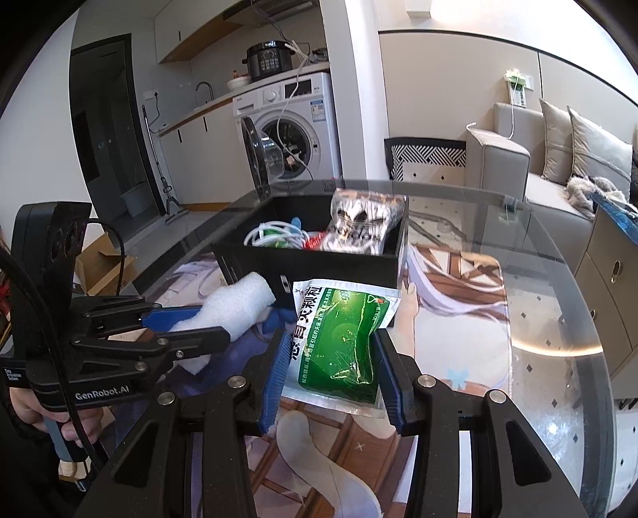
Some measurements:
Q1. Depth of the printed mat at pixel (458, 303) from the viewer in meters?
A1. 0.22

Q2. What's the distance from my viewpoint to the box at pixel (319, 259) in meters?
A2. 0.19

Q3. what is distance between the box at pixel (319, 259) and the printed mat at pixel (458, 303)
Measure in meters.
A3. 0.14

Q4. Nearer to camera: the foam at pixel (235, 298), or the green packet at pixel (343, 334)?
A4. green packet

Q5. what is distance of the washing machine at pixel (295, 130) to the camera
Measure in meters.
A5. 1.08

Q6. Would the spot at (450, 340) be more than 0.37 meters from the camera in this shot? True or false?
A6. False

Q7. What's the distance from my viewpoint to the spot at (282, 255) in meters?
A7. 0.20

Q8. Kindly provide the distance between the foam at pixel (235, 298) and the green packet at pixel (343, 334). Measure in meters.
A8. 0.09

